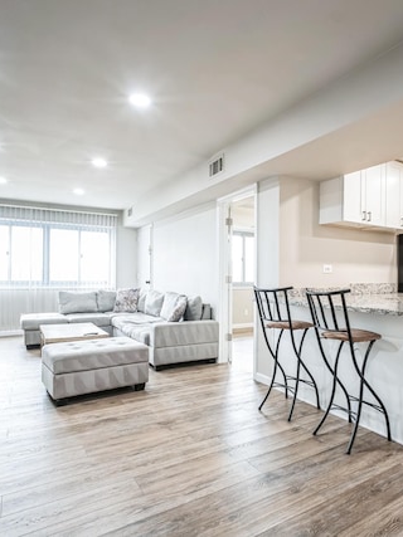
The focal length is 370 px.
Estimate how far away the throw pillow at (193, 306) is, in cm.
486.5
